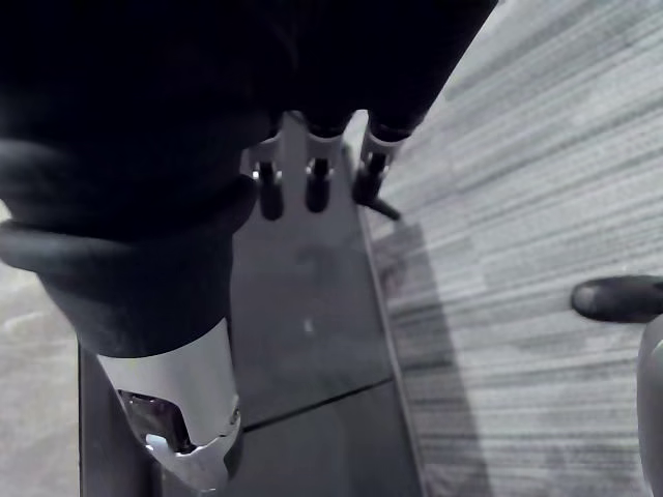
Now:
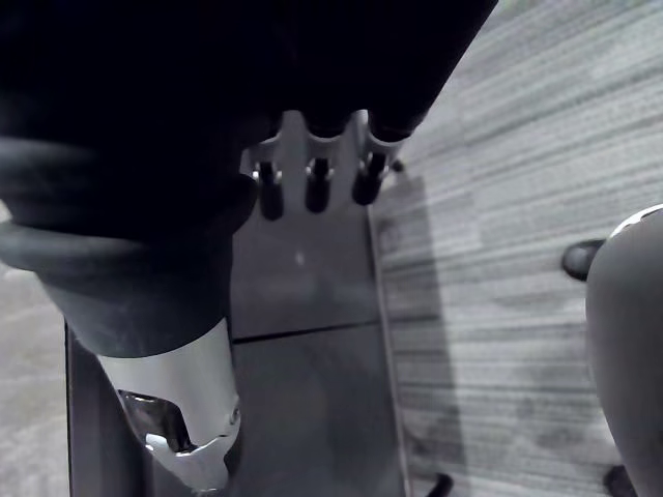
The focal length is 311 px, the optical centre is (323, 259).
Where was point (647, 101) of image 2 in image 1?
[631, 143]
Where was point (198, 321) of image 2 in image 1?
on the gripper
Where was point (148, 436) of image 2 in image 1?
on the gripper
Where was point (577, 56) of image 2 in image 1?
[556, 105]
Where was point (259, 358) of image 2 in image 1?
[275, 438]
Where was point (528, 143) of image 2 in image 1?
[520, 187]
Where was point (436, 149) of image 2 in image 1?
[431, 197]
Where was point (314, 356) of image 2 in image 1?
[330, 427]
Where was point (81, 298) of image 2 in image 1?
on the gripper
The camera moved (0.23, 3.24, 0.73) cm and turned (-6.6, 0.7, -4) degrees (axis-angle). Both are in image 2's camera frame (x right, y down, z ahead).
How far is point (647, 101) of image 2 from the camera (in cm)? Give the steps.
Same point in image 1: (631, 143)
Lens distortion: too large to triangulate
Depth by eye ≈ 42.5 cm
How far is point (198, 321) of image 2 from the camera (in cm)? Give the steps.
Same point in image 1: it moves with the camera, so can't triangulate
Depth by eye ≈ 6.5 cm
